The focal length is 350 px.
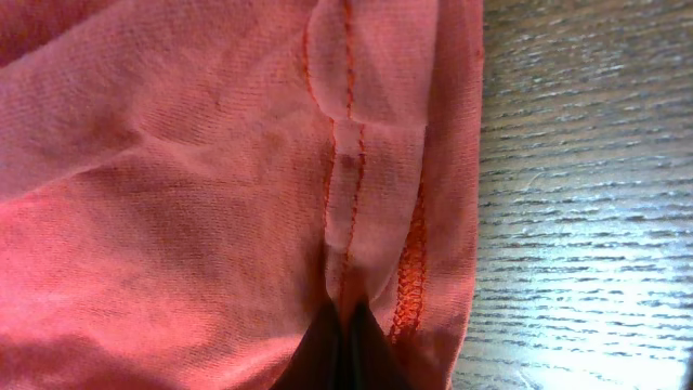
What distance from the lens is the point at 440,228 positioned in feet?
0.270

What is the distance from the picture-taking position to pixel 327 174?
3.30 inches

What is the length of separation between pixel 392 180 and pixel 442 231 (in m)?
0.017

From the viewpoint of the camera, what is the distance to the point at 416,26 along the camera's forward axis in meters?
0.068

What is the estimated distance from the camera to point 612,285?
7.8 centimetres

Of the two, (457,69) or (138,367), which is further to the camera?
(138,367)

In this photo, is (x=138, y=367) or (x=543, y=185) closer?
(x=543, y=185)

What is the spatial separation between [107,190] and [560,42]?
0.363ft

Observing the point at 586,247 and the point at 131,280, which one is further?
the point at 131,280

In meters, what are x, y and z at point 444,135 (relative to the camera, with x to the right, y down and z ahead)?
(0.022, -0.012, 0.075)

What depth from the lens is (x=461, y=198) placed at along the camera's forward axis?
7.8 centimetres

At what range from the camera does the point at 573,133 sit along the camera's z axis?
0.232 ft

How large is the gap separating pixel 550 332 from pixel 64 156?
128mm

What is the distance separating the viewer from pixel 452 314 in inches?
3.49

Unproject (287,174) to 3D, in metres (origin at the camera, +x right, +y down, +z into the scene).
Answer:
(-0.014, -0.005, 0.085)

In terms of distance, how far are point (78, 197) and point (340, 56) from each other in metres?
0.080

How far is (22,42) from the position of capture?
0.285 feet
